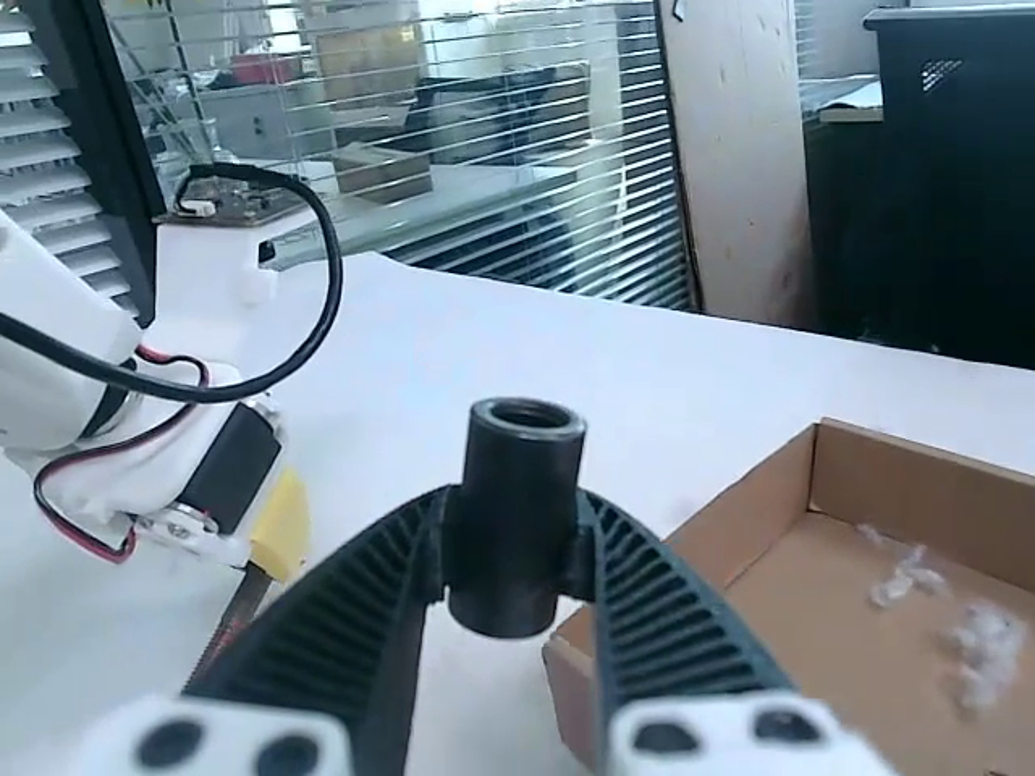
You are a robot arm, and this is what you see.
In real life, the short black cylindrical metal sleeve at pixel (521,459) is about 37mm long.
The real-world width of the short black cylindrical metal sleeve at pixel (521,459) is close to 21mm.
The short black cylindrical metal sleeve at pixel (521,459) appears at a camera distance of 104mm.
